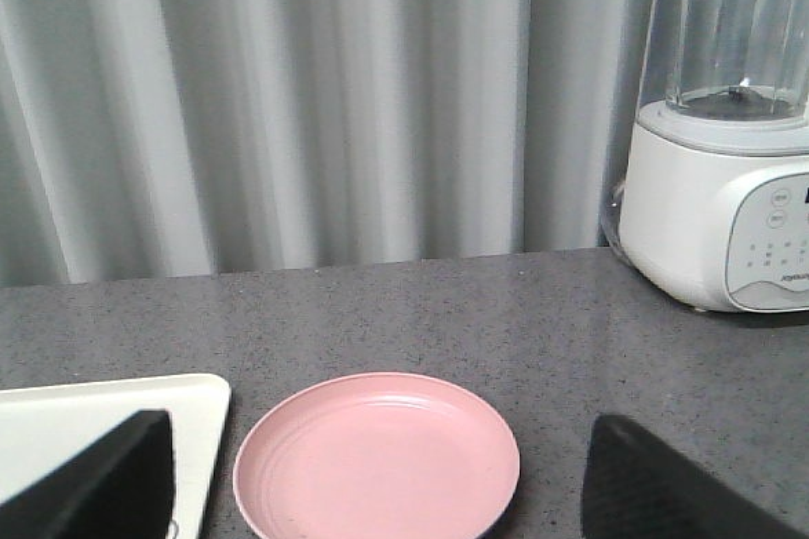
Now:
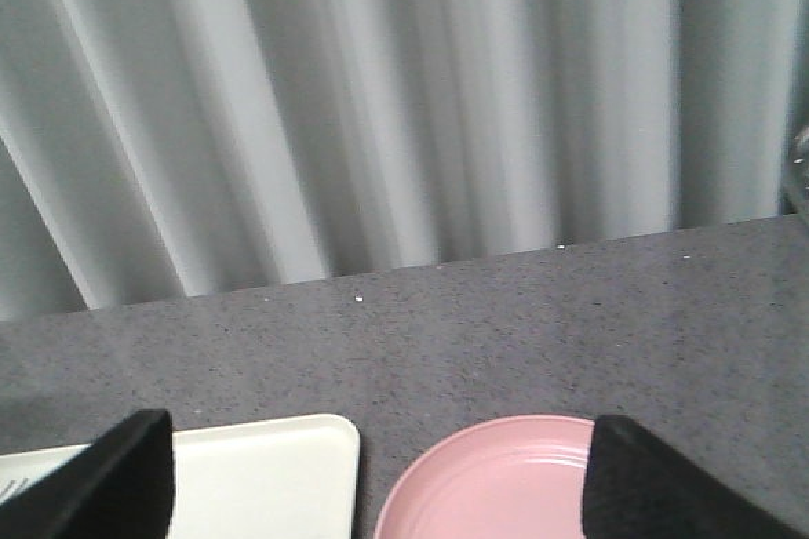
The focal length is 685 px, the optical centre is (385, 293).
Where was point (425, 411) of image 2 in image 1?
[291, 375]
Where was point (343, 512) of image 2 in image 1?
[210, 445]
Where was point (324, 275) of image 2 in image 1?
[210, 271]
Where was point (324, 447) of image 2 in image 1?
[197, 399]
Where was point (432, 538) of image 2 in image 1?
[286, 463]
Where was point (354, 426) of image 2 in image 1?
[227, 383]
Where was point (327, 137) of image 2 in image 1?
[223, 144]
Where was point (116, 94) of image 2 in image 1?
[26, 82]
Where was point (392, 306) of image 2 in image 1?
[270, 298]
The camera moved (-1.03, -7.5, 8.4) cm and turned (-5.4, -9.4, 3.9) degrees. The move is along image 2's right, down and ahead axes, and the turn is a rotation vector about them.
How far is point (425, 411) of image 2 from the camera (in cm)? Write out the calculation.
Same point in image 1: (291, 375)
Lens distortion: small
Corrected for the turn = (291, 375) rotated by (5.4, 9.4, -3.9) degrees = (408, 312)
Shift in y = 312 - 411 = -99 px
Pixels from centre = 312 - 293 = 19 px
Depth = (focal length * move down - pixels from centre * move ahead) / shift = (685 * (-7.5) - 19 * 8.4) / (-99) = (-5137.5 - 159.6) / (-99) = -5297.1 / (-99) = 53.5 cm
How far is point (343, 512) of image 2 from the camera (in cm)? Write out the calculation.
Same point in image 1: (210, 445)
Lens distortion: small
Corrected for the turn = (210, 445) rotated by (5.4, 9.4, -3.9) degrees = (336, 383)
Shift in y = 383 - 512 = -129 px
Pixels from centre = 383 - 293 = 90 px
Depth = (focal length * move down - pixels from centre * move ahead) / shift = (685 * (-7.5) - 90 * 8.4) / (-129) = (-5137.5 - 756) / (-129) = -5893.5 / (-129) = 45.7 cm
